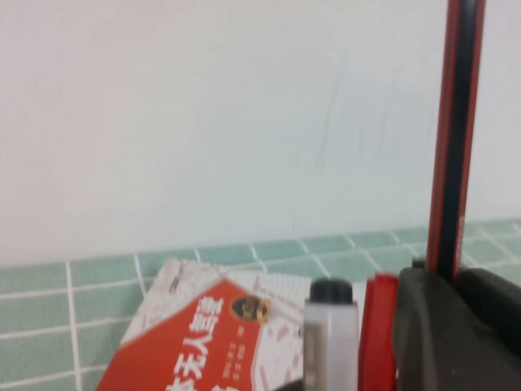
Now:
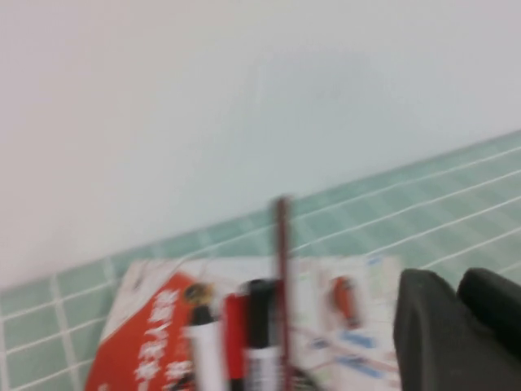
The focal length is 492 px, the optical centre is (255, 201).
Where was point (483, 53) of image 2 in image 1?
out of view
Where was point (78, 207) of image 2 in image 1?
[118, 178]
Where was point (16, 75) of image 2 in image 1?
out of view
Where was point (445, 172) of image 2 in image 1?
out of view
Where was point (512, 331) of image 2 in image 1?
on the gripper
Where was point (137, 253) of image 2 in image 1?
[174, 253]
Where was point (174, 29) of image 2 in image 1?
out of view
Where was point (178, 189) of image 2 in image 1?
[237, 183]
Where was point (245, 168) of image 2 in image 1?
[317, 175]
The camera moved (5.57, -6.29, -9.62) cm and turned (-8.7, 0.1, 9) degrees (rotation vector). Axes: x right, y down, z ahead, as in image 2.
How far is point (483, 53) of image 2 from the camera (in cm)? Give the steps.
Same point in image 1: out of view, so can't triangulate
Depth: about 59.9 cm
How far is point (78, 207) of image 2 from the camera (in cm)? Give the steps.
Same point in image 1: (118, 178)
Lens distortion: small
With the camera's turn undone = (118, 178) rotated by (8.7, -0.1, -9) degrees = (107, 125)
Disparity in y = 125 - 207 = -82 px
Pixels from centre = 125 - 201 = -76 px
Depth = (focal length * move down - pixels from centre * move ahead) / disparity = (492 * (-6.29) - (-76) * (-9.62)) / (-82) = (-3094.68 - 731.12) / (-82) = -3825.8 / (-82) = 46.7 cm
